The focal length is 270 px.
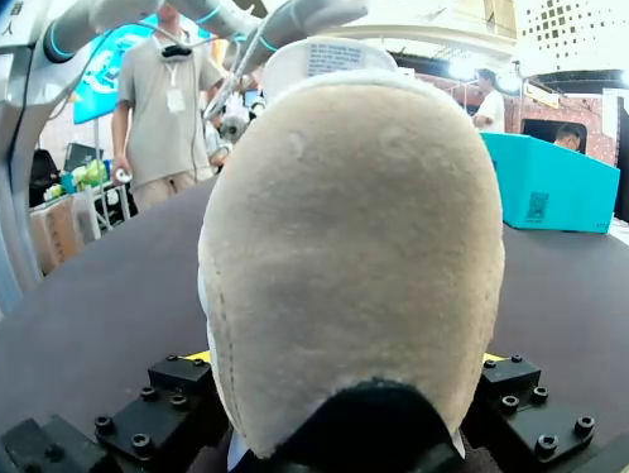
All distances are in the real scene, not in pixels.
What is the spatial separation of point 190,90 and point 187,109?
9.4cm

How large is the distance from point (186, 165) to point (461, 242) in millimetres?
1133

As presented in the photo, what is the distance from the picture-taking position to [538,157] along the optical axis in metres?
0.27

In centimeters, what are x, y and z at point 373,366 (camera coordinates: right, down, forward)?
(1.1, 2.5, 4.5)

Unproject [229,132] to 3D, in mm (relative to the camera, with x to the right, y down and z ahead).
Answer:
(-1344, -1602, 3751)

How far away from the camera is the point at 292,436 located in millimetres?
46

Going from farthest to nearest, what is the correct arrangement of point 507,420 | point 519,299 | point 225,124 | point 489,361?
point 225,124 > point 519,299 > point 489,361 > point 507,420

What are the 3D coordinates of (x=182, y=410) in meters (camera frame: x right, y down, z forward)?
(-0.037, 0.046, 0.054)

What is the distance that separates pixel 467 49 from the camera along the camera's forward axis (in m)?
4.35

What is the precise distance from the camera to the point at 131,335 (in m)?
0.14

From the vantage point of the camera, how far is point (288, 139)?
48 millimetres

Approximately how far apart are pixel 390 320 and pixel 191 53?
1.31 meters

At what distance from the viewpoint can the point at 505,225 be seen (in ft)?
1.06

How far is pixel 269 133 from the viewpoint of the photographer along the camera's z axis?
0.163 ft

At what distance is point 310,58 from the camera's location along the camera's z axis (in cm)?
12.9

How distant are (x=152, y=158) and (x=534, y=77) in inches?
277.77

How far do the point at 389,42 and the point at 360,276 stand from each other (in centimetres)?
695.1

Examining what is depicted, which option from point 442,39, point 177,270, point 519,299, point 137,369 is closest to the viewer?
point 137,369

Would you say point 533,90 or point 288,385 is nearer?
point 288,385

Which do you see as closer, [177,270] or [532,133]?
[177,270]

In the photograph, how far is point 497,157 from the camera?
0.35m

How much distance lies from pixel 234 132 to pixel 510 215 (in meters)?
4.16

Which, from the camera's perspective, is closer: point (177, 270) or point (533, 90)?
point (177, 270)
